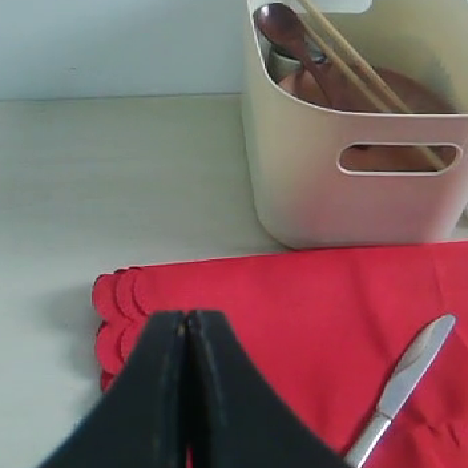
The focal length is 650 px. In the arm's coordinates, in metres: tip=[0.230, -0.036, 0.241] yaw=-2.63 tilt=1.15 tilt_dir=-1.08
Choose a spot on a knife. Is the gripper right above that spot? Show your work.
Knife: at (426, 346)
Spot straight below the gripper: below the picture
Gap right in the picture ≈ 0.175 m
Gap up in the picture ≈ 0.171 m
Picture right, in the arm's axes = (cos(yaw), sin(yaw)) = (cos(-2.63), sin(-2.63)) = (-0.872, -0.490)
Picture up, in the arm's axes = (-sin(yaw), cos(yaw)) = (0.490, -0.872)
Move = gap right × picture right + gap up × picture up = 0.175 × (-0.872, -0.490) + 0.171 × (0.490, -0.872) = (-0.069, -0.235) m
Goal = tip + move = (0.230, -0.036) + (-0.069, -0.235) = (0.161, -0.271) m
Distance to move = √((-0.069)² + (-0.235)²) = 0.245 m
Lined up (within 0.02 m)? 0.245 ≥ 0.02, so no
